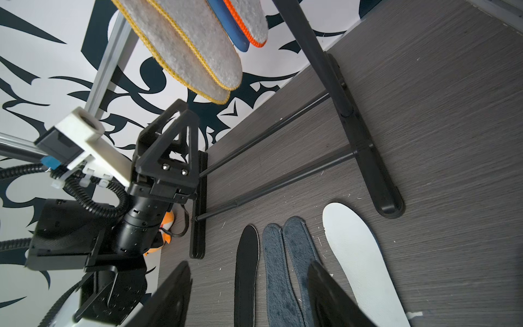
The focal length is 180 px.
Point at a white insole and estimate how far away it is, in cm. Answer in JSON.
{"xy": [351, 240], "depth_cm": 32.4}
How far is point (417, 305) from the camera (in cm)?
25.4
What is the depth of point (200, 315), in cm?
53.4
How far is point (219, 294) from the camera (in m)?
0.510
